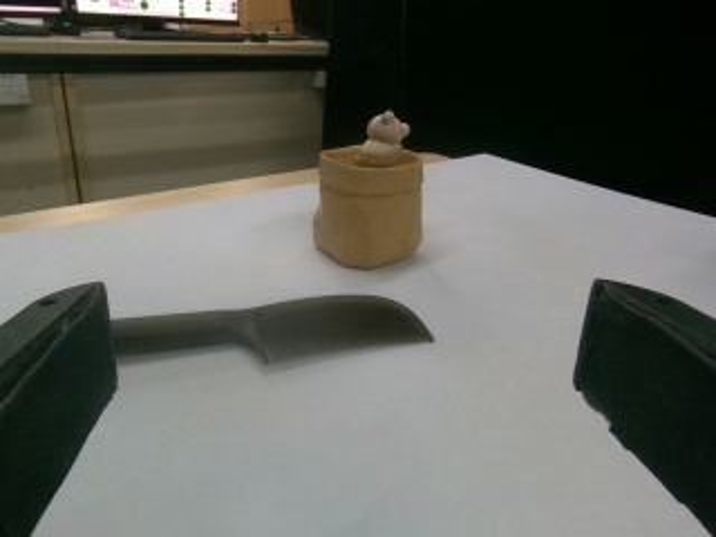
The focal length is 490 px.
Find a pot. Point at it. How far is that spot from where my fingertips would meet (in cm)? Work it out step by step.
Where the fingertips would meet: pixel (337, 300), depth ≈ 11.4 cm
Pot: pixel (370, 213), depth ≈ 33.9 cm
Forward = object depth − fingertip depth = 33.9 − 11.4 = 22.5 cm
Right of the fingertips ≈ 4.2 cm
Down from the fingertips ≈ -4.6 cm
Distance = √(forward² + right² + down²) = √(22.5² + 4.2² + (-4.6)²) = 23.3 cm
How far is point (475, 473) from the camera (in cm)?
20.7
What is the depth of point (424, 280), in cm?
35.5
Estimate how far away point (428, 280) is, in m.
0.355
